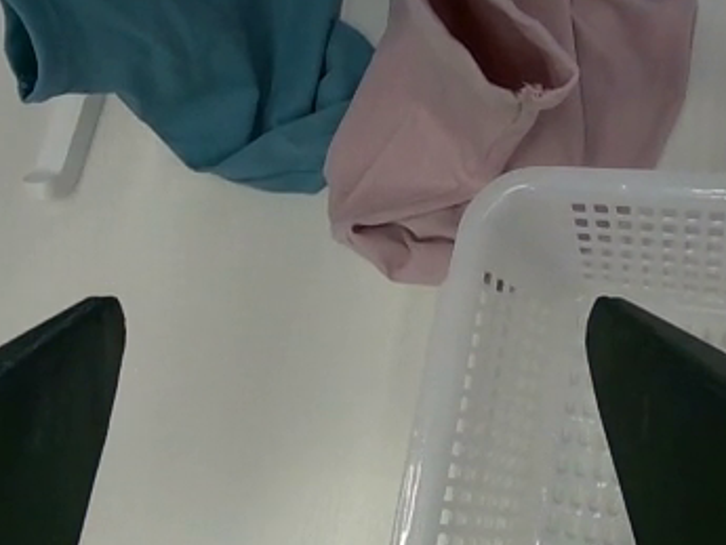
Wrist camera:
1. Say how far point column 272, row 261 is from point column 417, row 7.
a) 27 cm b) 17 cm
a
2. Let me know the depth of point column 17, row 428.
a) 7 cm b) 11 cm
b
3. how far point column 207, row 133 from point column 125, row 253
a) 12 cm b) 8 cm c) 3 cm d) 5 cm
a
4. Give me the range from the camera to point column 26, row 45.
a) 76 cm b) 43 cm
b
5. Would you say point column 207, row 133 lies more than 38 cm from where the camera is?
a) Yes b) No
a
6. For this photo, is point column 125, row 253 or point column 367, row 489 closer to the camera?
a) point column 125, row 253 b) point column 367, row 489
b
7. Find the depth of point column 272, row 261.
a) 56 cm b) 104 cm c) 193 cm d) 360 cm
a
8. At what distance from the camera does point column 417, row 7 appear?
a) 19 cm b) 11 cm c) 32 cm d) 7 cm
c
